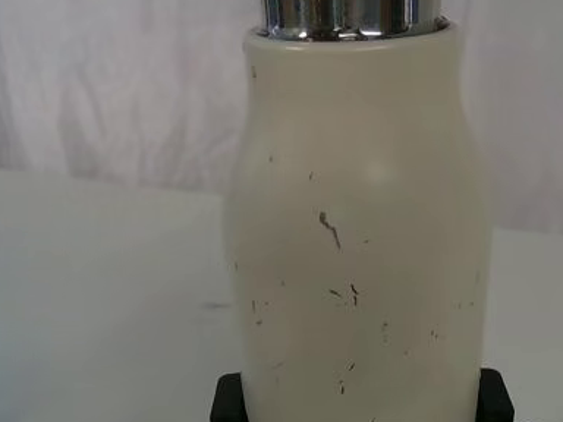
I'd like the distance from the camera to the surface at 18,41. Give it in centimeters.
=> 67.2
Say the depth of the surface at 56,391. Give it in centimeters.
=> 33.6
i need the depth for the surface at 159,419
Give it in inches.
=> 12.1
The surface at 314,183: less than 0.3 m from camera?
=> Yep
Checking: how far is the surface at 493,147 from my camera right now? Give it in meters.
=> 0.494
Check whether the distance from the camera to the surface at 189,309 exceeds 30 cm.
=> Yep
